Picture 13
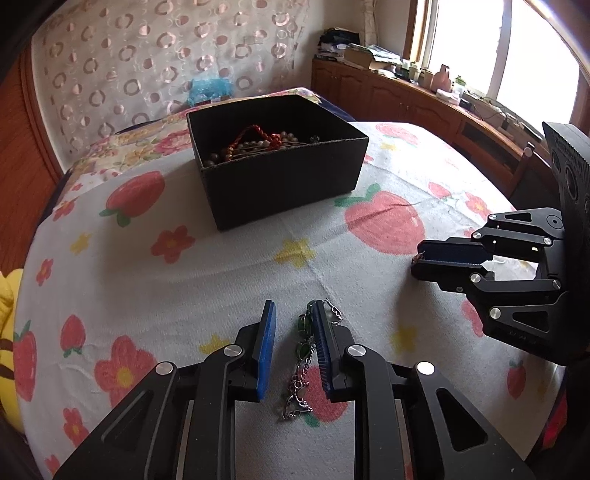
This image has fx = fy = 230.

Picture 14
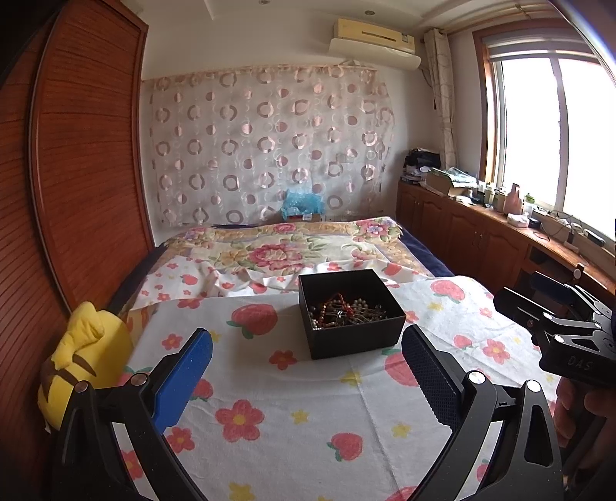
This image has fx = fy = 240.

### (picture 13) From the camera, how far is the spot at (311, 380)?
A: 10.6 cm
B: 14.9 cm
A

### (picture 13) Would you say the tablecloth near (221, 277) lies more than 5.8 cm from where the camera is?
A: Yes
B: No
A

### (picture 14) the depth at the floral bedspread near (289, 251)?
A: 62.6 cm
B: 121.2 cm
B

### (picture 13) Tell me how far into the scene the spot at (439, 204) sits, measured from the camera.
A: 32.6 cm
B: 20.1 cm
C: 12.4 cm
B

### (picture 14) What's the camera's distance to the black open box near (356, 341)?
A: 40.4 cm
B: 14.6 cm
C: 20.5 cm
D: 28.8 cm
D

